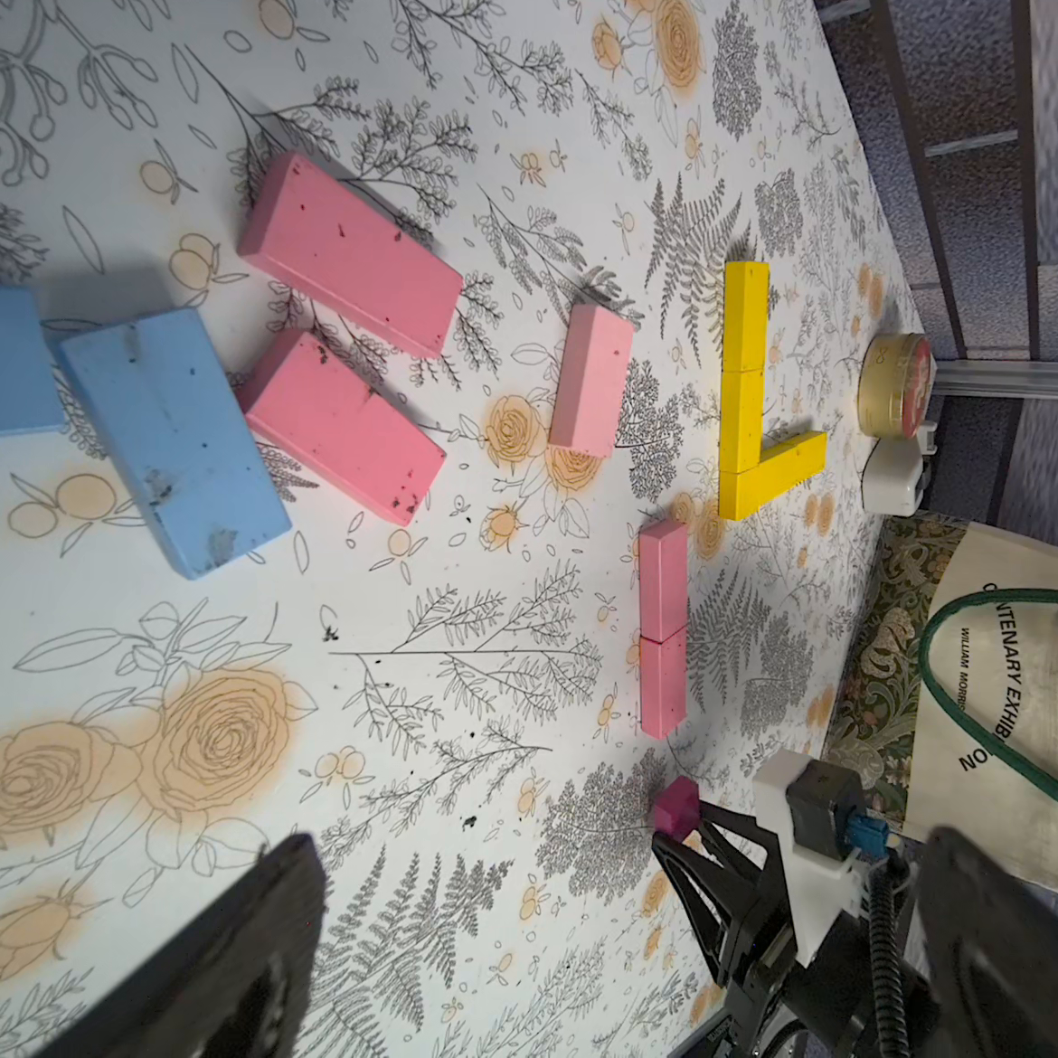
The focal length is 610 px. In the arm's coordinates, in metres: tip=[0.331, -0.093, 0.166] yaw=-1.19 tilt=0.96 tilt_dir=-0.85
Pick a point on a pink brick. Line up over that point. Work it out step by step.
Pink brick: pixel (600, 336)
Going straight down, the gripper lands at: (223, 636)
Offset right in the image ≈ 0.149 m
Offset up in the image ≈ 0.088 m
Image right, in the arm's axes = (cos(yaw), sin(yaw)) = (cos(-1.19), sin(-1.19)) = (0.372, -0.928)
Image up, in the arm's axes = (-sin(yaw), cos(yaw)) = (0.928, 0.372)
Move = offset right × image right + offset up × image up = 0.149 × (0.372, -0.928) + 0.088 × (0.928, 0.372) = (0.137, -0.106) m
New position = tip + move = (0.331, -0.093) + (0.137, -0.106) = (0.468, -0.199) m
Length of the move = √(0.137² + (-0.106)²) = 0.173 m
Already lined up (within 0.02 m)? 0.173 ≥ 0.02, so no
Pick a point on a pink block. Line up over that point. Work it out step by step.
Pink block: pixel (317, 238)
Going straight down, the gripper lands at: (223, 636)
Offset right in the image ≈ 0.028 m
Offset up in the image ≈ 0.106 m
Image right, in the arm's axes = (cos(yaw), sin(yaw)) = (cos(-1.19), sin(-1.19)) = (0.372, -0.928)
Image up, in the arm's axes = (-sin(yaw), cos(yaw)) = (0.928, 0.372)
Move = offset right × image right + offset up × image up = 0.028 × (0.372, -0.928) + 0.106 × (0.928, 0.372) = (0.109, 0.013) m
New position = tip + move = (0.331, -0.093) + (0.109, 0.013) = (0.440, -0.080) m
Length of the move = √(0.109² + 0.013²) = 0.110 m
Already lined up (within 0.02 m)? 0.110 ≥ 0.02, so no
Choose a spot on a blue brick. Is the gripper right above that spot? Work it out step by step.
Blue brick: pixel (143, 370)
Going straight down, the gripper lands at: (223, 636)
Offset right in the image ≈ -0.016 m
Offset up in the image ≈ 0.072 m
Image right, in the arm's axes = (cos(yaw), sin(yaw)) = (cos(-1.19), sin(-1.19)) = (0.372, -0.928)
Image up, in the arm's axes = (-sin(yaw), cos(yaw)) = (0.928, 0.372)
Move = offset right × image right + offset up × image up = -0.016 × (0.372, -0.928) + 0.072 × (0.928, 0.372) = (0.061, 0.042) m
New position = tip + move = (0.331, -0.093) + (0.061, 0.042) = (0.392, -0.051) m
Length of the move = √(0.061² + 0.042²) = 0.074 m
Lined up (within 0.02 m)? 0.074 ≥ 0.02, so no
